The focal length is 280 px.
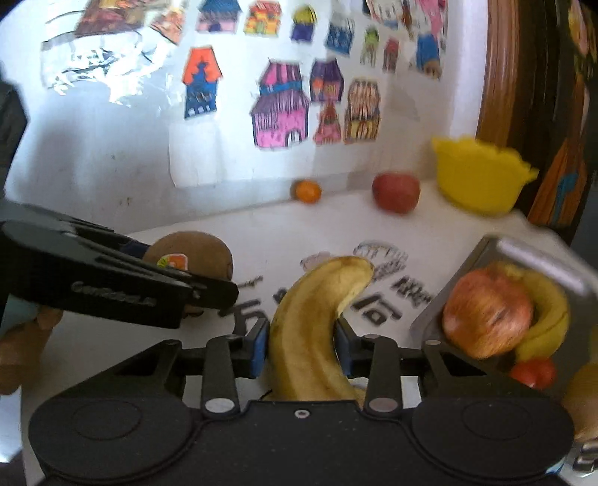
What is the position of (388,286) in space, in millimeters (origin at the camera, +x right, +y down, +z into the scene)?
(77, 26, 241)

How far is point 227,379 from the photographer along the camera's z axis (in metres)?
0.066

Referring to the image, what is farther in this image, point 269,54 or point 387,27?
point 387,27

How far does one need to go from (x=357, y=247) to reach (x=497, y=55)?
1.838 ft

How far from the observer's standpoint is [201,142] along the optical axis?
0.882 ft

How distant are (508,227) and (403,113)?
278mm

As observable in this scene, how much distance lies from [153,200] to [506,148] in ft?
2.177

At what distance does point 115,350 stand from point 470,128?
2.353 feet

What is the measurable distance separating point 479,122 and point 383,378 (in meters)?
0.648

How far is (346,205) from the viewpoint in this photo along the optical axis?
0.384m

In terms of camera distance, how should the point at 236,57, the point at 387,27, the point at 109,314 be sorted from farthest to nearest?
the point at 387,27 > the point at 236,57 > the point at 109,314

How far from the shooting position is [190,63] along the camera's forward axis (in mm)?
218

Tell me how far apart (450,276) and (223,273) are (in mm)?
223

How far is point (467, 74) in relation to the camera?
45.2 cm

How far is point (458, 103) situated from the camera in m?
0.501

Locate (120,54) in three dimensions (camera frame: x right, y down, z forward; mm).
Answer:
(-173, -194, 170)

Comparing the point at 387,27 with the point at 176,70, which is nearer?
the point at 176,70

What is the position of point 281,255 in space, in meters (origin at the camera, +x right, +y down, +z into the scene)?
(-0.019, -0.002, 0.268)

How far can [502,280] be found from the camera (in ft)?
0.530

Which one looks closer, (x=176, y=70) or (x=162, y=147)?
(x=176, y=70)

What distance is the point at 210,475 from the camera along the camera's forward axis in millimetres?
36

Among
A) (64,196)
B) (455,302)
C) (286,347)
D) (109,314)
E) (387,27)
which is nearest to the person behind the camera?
(109,314)

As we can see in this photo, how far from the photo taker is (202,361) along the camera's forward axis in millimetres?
80
